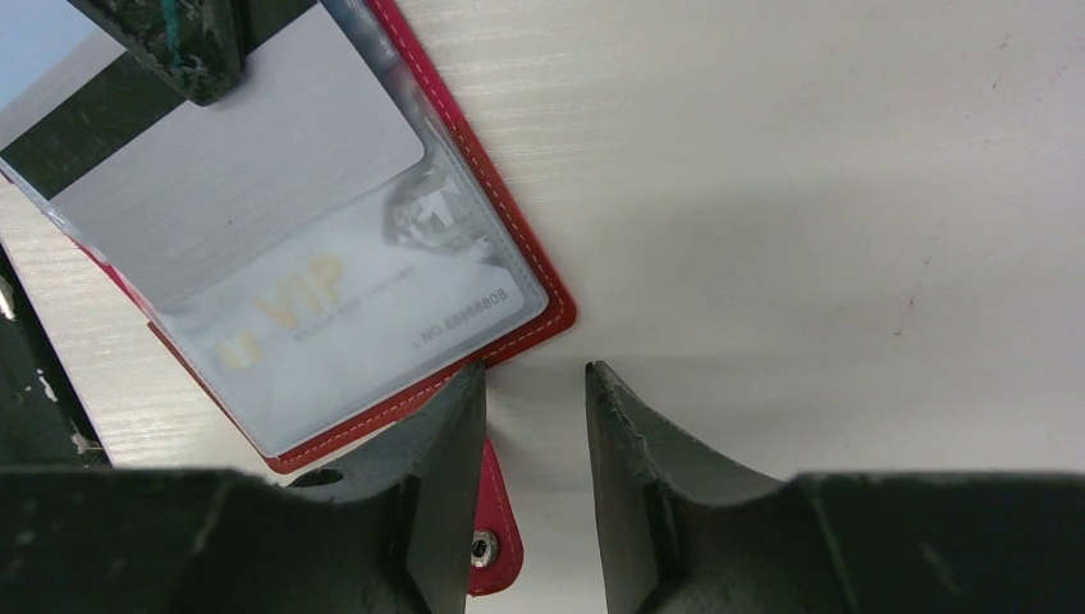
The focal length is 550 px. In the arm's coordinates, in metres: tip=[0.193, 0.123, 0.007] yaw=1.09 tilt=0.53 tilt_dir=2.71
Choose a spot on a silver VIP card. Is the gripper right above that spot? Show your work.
Silver VIP card: at (288, 216)
Going straight down, the gripper lands at: (534, 367)
Error right in the picture ≈ -0.058 m
Error up in the picture ≈ 0.042 m
Picture right, in the arm's axes = (cos(yaw), sin(yaw)) = (cos(1.09), sin(1.09)) = (0.462, 0.887)
Picture up, in the arm's axes = (-sin(yaw), cos(yaw)) = (-0.887, 0.462)
Move = error right · picture right + error up · picture up = -0.058 · (0.462, 0.887) + 0.042 · (-0.887, 0.462) = (-0.064, -0.032) m
New position = tip + move = (0.193, 0.123) + (-0.064, -0.032) = (0.129, 0.091) m
Length of the move = √((-0.064)² + (-0.032)²) = 0.072 m
Lined up (within 0.02 m)? 0.072 ≥ 0.02, so no
